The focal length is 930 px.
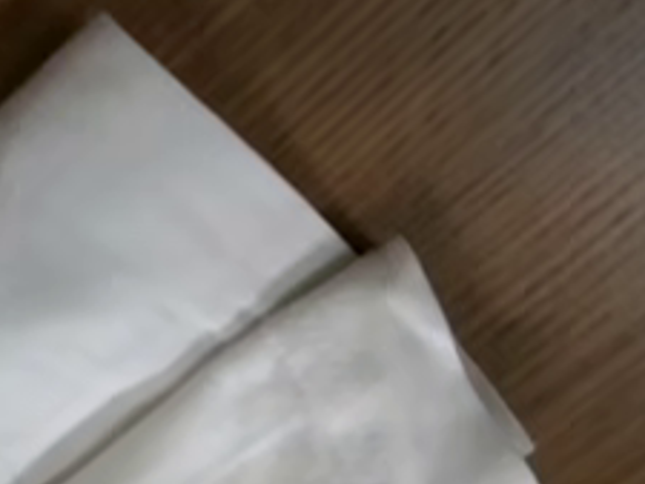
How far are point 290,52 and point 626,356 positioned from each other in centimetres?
8.6

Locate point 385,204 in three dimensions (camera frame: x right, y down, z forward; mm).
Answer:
(9, -6, 151)

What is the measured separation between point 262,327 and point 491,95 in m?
0.051

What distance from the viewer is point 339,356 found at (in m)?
0.157

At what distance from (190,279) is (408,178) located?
38mm

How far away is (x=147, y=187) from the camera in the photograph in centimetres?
13.7

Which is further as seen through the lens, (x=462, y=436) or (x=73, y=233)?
(x=462, y=436)

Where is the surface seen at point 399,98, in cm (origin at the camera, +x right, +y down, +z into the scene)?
(1.1, -2.1, 14.5)

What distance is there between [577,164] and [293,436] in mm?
65

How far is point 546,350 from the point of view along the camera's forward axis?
0.171 metres

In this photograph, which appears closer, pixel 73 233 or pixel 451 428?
pixel 73 233

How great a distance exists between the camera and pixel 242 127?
5.48 inches

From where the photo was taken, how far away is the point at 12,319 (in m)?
0.137

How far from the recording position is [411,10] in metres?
0.141

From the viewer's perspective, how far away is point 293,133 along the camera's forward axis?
142mm

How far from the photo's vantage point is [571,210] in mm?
162

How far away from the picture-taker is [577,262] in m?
0.166

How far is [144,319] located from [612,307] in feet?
0.273

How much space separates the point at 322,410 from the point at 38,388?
48 mm

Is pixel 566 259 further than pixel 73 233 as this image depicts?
Yes

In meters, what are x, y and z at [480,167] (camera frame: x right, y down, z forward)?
(0.024, -0.012, 0.154)
